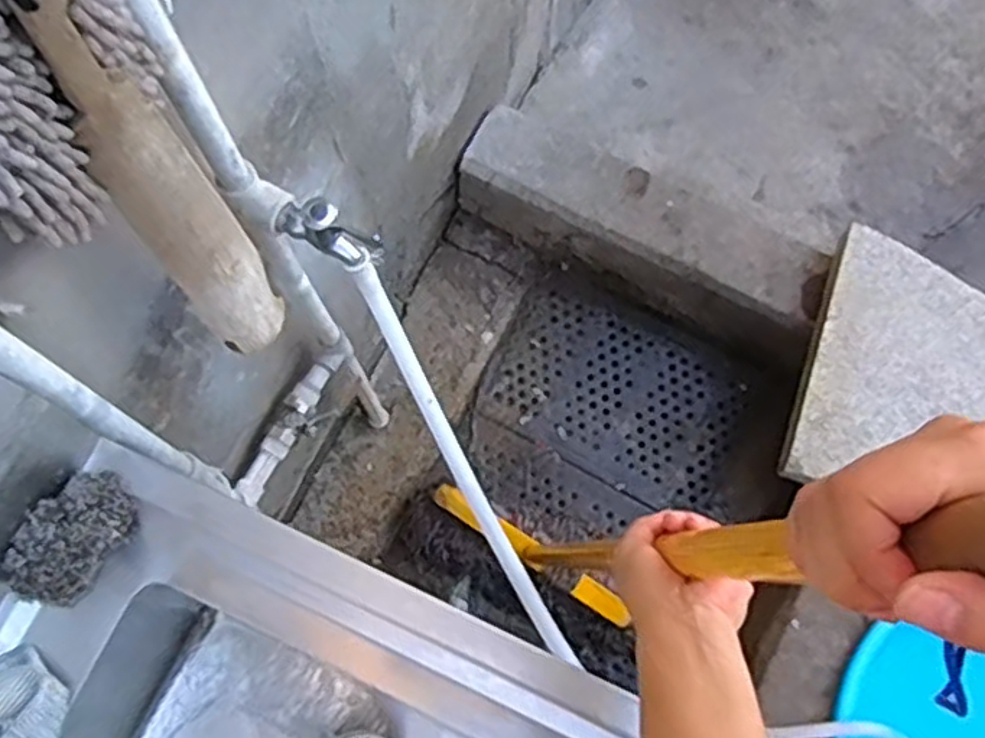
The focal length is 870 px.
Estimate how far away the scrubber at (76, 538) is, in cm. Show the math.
Edge pixels: (117, 475), (18, 598)
Real size ≈ 11.1 cm
Size in pixels = √((117 − 18)² + (598 − 475)²) = 158 px
Distance from the camera = focal length × real size ÷ size in pixels = 870 × 11.1 ÷ 158 = 61.1 cm
